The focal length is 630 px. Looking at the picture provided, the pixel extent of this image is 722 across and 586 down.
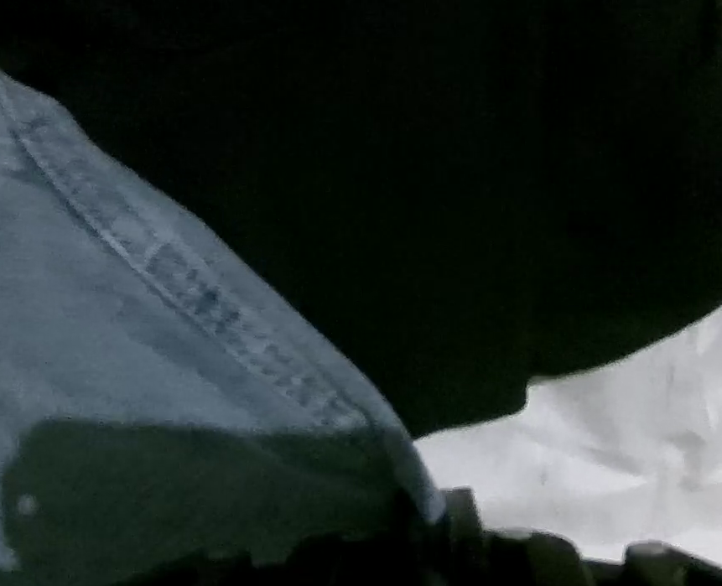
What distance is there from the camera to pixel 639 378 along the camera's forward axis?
0.525 feet

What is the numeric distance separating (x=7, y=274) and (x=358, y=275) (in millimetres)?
88

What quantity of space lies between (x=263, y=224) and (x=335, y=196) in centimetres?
1.7

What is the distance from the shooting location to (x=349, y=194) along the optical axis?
0.14m

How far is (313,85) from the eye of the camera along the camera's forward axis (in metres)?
0.13

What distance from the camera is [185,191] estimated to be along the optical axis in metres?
0.14

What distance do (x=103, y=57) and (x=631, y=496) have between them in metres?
0.18

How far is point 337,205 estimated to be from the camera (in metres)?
0.14

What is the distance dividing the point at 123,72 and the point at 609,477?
16.3cm

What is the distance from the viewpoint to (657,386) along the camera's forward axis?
0.530 feet

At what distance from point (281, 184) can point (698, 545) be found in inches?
6.15

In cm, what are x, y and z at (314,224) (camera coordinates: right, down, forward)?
(-1.0, -1.5, 13.7)

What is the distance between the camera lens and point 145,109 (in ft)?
0.43

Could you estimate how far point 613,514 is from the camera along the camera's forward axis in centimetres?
15.6

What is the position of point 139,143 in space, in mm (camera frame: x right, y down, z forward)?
(-51, -34, 133)

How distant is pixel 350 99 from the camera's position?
0.13 meters

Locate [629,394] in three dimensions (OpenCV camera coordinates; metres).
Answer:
(0.074, 0.027, 0.160)
